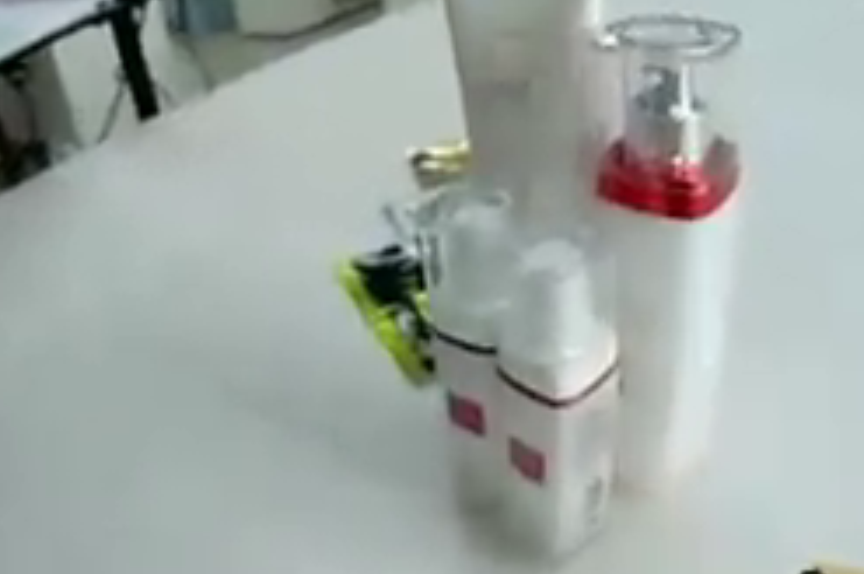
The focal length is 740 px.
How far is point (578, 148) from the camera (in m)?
0.227
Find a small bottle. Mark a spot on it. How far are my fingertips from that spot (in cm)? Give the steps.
Where the fingertips would meet: at (431, 566), depth: about 12.8 cm
Small bottle: at (557, 344), depth: about 19.2 cm
Ahead = object depth - fingertip depth = 19.2 - 12.8 = 6.4 cm
Right of the fingertips: about 3.9 cm
Down from the fingertips: about -3.4 cm
Distance = sqrt(ahead^2 + right^2 + down^2) = sqrt(6.4^2 + 3.9^2 + (-3.4)^2) = 8.2 cm
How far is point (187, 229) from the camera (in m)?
0.519
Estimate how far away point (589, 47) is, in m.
0.210
